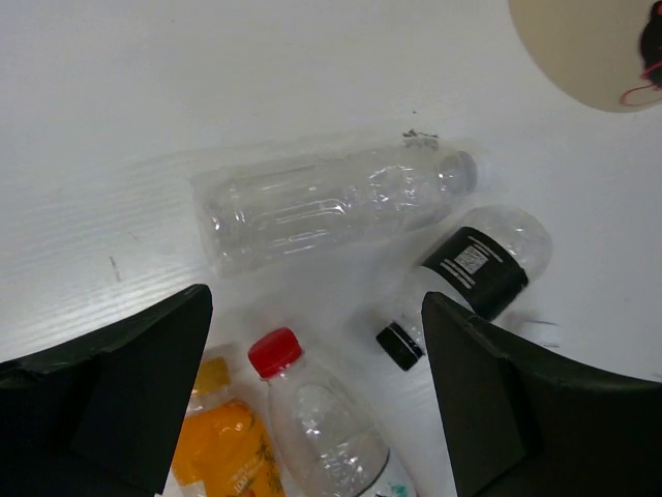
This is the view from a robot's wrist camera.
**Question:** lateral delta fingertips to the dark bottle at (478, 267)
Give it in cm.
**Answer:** 9.9 cm right

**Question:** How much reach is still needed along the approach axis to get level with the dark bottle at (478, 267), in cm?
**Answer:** 7.6 cm

